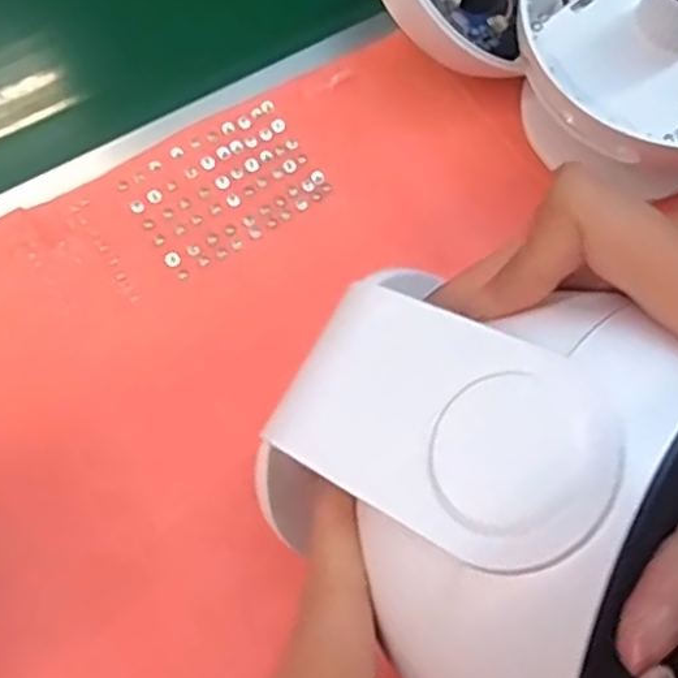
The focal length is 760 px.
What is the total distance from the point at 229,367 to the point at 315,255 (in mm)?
59

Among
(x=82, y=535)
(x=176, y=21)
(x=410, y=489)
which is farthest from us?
(x=176, y=21)

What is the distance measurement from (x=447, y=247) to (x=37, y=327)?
0.172 meters

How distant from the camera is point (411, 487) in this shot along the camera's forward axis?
16.8 centimetres

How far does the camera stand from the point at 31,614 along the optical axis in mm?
299

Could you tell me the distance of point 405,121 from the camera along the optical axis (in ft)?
1.119

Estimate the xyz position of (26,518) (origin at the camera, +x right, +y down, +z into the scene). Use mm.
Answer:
(-115, 64, 304)

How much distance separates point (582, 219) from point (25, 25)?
2.314 ft

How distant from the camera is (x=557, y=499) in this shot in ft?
0.487

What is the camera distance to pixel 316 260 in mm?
328

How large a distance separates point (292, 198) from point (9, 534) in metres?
0.170

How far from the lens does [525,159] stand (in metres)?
0.335

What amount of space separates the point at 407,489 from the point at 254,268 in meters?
0.181

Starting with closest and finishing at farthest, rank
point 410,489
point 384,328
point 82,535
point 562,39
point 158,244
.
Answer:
point 410,489 < point 384,328 < point 562,39 < point 82,535 < point 158,244

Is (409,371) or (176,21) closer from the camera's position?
(409,371)

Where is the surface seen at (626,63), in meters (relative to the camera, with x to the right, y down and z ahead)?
(0.108, -0.104, 0.270)

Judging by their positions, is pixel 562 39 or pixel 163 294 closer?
pixel 562 39

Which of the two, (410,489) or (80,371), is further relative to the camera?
(80,371)

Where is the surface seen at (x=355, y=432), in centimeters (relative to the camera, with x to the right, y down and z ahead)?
(0.4, 2.1, 18.2)

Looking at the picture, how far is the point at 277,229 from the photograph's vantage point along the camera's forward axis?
0.335 metres

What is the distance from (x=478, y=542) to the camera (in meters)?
0.155

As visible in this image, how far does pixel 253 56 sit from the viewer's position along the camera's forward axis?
0.904 meters

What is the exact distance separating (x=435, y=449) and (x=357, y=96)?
224mm
